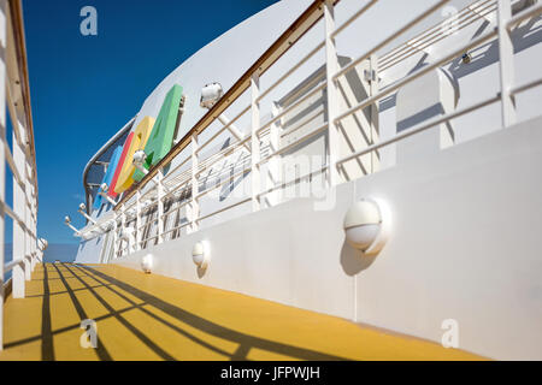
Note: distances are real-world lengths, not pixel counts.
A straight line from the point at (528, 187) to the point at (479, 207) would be 0.2 meters long.
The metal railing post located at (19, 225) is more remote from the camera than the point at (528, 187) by 1.3 meters.
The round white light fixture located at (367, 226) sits 2.6 meters from the camera.
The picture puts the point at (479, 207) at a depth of 2.3 meters.
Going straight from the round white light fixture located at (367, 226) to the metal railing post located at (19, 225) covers 2.1 meters.
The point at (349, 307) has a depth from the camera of 2.7 meters.
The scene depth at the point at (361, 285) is 2.7 meters.
